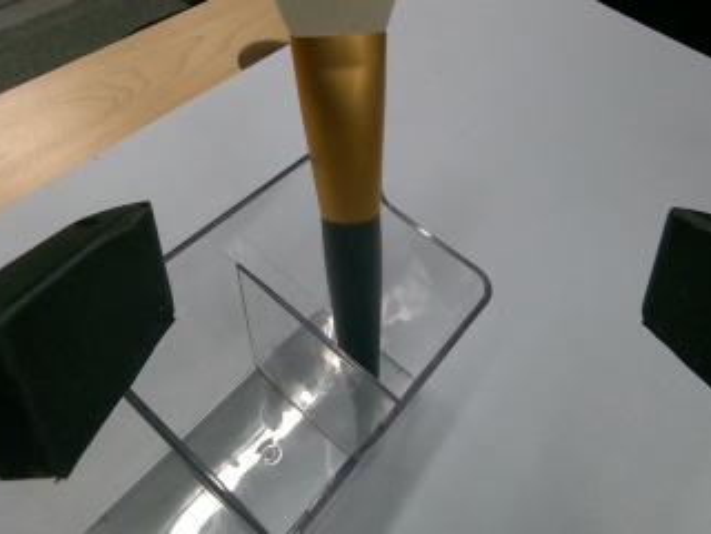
Along the camera's viewing axis, the brush at [352, 190] is 124 millimetres out.
When the point at [623, 339] and the point at [463, 83] are compared by distance to the camera, the closer is the point at [623, 339].
Of the pair the point at [536, 363] and the point at [481, 495], the one farther out is the point at [536, 363].
